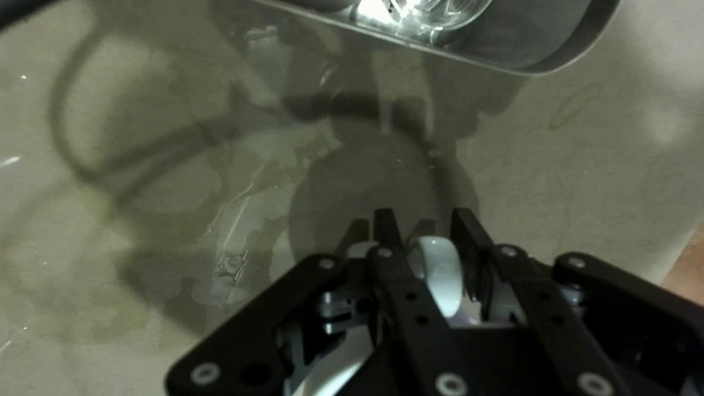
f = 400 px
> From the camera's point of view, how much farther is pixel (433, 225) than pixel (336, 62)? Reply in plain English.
Around 1.2 inches deeper.
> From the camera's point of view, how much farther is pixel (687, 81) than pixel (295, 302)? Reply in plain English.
Around 3.0 inches deeper.
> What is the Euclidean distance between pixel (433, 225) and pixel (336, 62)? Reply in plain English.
It comes to 3.5 inches.
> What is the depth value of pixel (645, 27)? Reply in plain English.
I'd estimate 6.6 inches.
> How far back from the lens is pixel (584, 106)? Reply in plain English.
Looks like 7.1 inches.
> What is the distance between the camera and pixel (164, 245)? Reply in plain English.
7.7 inches, roughly.
